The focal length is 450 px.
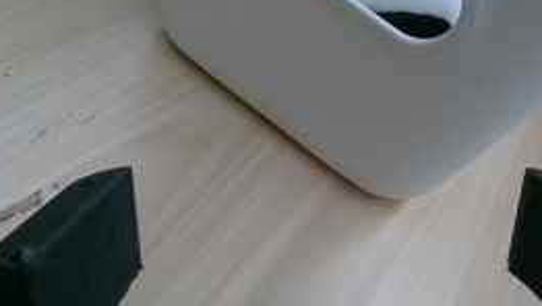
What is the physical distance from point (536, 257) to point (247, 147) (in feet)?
0.46

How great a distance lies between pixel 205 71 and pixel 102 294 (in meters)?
0.16

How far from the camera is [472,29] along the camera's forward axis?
0.14 m

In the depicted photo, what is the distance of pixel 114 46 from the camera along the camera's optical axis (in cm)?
22.1

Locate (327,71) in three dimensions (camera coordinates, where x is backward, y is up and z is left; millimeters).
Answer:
(-181, 33, -23)

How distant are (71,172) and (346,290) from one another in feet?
0.39

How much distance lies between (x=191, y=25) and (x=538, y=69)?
5.79 inches

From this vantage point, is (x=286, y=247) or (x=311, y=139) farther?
(x=311, y=139)

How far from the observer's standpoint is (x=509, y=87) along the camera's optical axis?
14.6 cm

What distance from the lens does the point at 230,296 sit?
0.552 ft

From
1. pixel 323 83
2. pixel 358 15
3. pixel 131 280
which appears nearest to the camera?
pixel 131 280

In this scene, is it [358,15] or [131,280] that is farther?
[358,15]

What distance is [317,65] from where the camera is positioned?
0.18 meters

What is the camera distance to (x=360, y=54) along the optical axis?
0.551ft

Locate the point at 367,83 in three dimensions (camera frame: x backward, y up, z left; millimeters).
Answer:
(-173, 27, -37)

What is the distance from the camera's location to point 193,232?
17.8 cm

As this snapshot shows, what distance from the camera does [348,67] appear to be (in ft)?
0.57

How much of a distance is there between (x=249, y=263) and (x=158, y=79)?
0.326 feet

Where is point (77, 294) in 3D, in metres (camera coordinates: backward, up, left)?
(-0.074, -0.023, 0.032)

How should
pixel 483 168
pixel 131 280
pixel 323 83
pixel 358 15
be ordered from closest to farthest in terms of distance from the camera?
pixel 131 280 → pixel 358 15 → pixel 323 83 → pixel 483 168

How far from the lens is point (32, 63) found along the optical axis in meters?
0.20

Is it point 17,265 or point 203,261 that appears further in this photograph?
point 203,261

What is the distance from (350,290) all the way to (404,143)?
0.212ft
